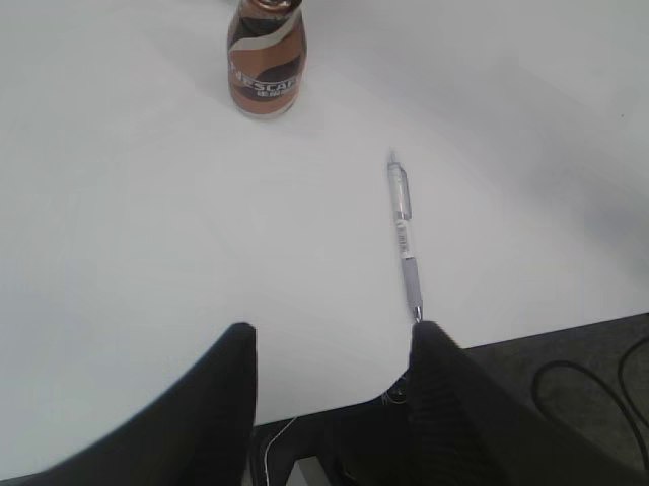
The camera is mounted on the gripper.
How far off is the point at (341, 239) from whoever took this picture? Reply in plain English.
It's about 16.2 inches away.
Relative to the camera, is the point at (391, 237) nearer than the point at (556, 29)? Return a boolean.
True
So is the point at (478, 161) further from the camera than 30 inches, would you say? Return a boolean.
False
Does the point at (419, 334) lie farther from the camera than the point at (630, 427)? Return a boolean.
False
From this vantage point, how far off is the point at (578, 209)? Reply in plain English.
About 18.0 inches.
